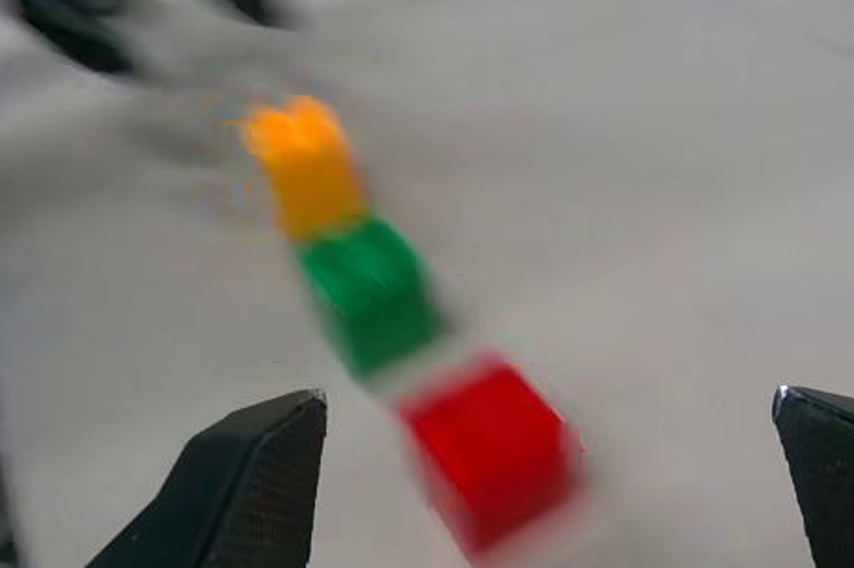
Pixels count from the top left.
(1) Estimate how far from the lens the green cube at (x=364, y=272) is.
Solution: 205 mm
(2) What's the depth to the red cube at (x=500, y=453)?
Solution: 157 mm
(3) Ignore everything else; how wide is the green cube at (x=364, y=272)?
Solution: 30 mm
